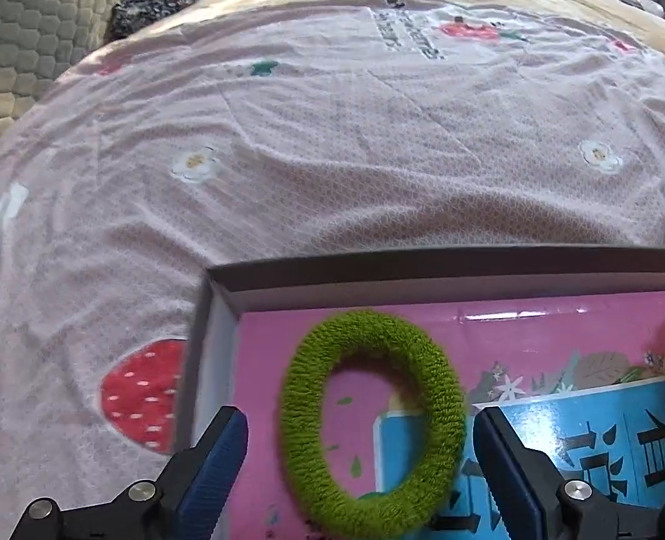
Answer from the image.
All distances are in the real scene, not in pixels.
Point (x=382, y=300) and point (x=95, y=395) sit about one hundred forty-five millimetres from each other.
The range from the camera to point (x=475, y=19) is four hundred two millimetres.
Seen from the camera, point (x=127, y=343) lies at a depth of one hundred seventy millimetres.
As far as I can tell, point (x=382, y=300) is one hundred sixty-four millimetres from the camera.
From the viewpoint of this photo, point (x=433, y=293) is one hundred sixty-one millimetres away.
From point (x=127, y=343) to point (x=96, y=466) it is sixty-three millimetres.
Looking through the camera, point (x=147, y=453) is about one hundred forty millimetres away.
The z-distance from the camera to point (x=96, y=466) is one hundred thirty-five millimetres.
